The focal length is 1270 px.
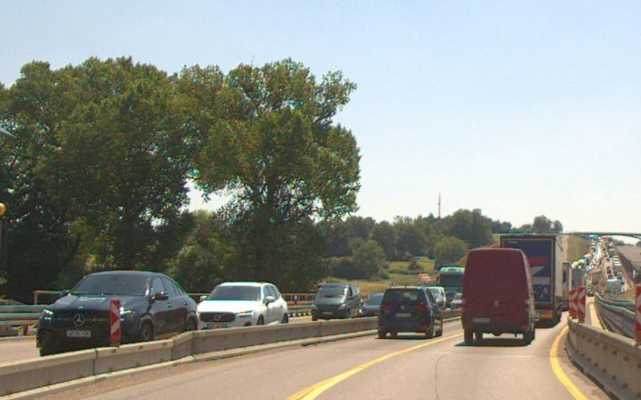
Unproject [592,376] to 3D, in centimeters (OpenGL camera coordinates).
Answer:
(458, -284, -2101)

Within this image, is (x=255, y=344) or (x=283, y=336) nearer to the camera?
(x=255, y=344)

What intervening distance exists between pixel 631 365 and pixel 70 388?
7.53 m

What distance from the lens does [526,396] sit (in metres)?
17.3

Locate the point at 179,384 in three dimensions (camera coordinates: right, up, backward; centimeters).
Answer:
(-208, -261, -1881)

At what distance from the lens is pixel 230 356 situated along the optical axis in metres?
26.1

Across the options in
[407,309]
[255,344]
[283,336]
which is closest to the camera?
[255,344]

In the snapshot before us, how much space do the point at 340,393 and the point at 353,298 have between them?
47601mm

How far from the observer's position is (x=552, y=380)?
20524 millimetres

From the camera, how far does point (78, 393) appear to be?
56.5ft

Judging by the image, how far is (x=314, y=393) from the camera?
1767 centimetres

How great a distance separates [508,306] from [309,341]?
18.7 ft

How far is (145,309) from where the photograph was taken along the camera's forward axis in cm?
1976

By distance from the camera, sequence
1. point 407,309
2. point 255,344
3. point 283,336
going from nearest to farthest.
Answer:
1. point 255,344
2. point 283,336
3. point 407,309

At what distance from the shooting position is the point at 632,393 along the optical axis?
615 inches

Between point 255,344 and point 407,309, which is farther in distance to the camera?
point 407,309

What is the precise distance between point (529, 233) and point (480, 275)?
905 inches

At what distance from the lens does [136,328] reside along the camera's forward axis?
19.8 metres

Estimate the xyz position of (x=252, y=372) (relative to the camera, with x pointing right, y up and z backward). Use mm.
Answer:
(-1175, -2874, -22090)

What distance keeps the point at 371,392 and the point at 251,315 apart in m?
15.8

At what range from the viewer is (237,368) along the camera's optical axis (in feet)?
76.2

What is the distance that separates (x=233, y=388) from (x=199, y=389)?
50cm
